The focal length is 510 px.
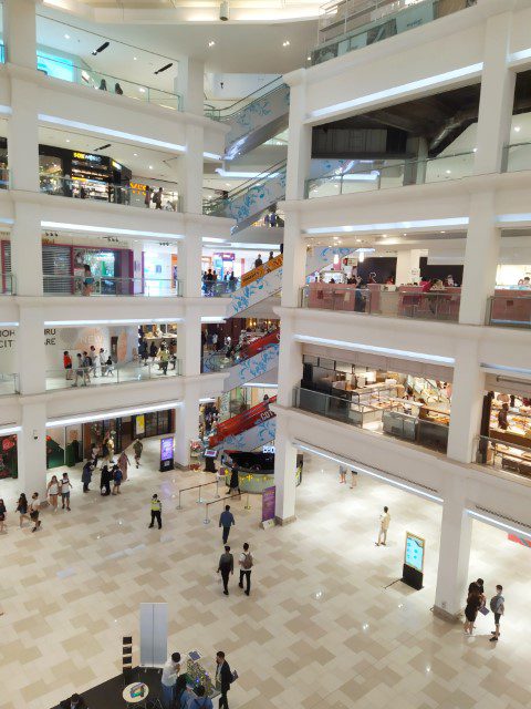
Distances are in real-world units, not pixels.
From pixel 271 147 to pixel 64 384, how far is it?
1230 centimetres

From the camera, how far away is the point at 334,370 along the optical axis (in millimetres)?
16641

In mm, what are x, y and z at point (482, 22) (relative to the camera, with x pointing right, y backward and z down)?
(3905, -9117, -5951)

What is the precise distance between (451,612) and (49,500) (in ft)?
36.5

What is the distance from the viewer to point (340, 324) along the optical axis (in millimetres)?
12320

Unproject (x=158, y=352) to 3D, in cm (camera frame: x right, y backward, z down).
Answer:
(-453, -2155, -7)

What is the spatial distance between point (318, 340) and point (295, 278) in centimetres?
183

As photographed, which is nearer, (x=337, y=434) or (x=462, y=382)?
(x=462, y=382)

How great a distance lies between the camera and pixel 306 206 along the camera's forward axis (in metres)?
13.0

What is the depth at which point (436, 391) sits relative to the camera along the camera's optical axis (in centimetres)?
1834

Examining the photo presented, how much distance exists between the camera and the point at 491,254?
938 cm

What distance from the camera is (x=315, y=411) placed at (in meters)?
13.3

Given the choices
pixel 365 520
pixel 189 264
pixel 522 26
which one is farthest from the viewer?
pixel 189 264

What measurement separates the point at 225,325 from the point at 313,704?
24414 mm

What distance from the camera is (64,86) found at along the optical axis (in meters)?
13.9

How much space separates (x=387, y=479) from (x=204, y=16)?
13.9 metres

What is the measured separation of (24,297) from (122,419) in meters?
7.52

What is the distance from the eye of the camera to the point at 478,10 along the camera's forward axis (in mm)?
9031

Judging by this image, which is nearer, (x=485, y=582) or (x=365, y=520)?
(x=485, y=582)

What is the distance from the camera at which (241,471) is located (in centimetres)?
1644

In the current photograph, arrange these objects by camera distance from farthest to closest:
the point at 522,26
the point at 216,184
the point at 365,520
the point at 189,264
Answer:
the point at 216,184, the point at 189,264, the point at 365,520, the point at 522,26

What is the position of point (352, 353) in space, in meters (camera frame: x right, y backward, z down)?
(2.17, -12.69, -0.01)

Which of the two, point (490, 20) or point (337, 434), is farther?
point (337, 434)
